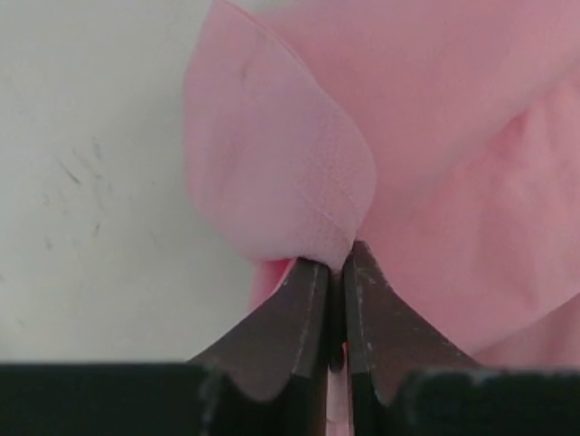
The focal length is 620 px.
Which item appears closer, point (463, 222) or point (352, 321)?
point (352, 321)

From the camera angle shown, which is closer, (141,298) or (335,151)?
(335,151)

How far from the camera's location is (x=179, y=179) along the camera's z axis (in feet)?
0.984

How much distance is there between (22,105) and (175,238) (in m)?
0.102

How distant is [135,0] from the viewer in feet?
0.948

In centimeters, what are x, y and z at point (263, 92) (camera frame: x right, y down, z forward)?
(-0.6, -2.9, 14.2)

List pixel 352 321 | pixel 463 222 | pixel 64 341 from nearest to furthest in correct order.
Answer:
pixel 352 321 < pixel 463 222 < pixel 64 341

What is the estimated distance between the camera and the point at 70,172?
316 millimetres

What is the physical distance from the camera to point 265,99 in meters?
0.142

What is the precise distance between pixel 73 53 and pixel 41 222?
8.7 cm

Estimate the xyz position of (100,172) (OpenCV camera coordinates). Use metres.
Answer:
(-0.092, -0.023, 0.311)

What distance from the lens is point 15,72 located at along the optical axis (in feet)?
1.032

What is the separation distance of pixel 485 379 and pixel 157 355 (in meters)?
0.304

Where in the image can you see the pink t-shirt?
(531, 78)

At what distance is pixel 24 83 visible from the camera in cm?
31.4

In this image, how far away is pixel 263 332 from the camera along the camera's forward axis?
0.092 m

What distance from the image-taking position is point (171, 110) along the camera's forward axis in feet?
0.965

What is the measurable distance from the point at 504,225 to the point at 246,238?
0.136m
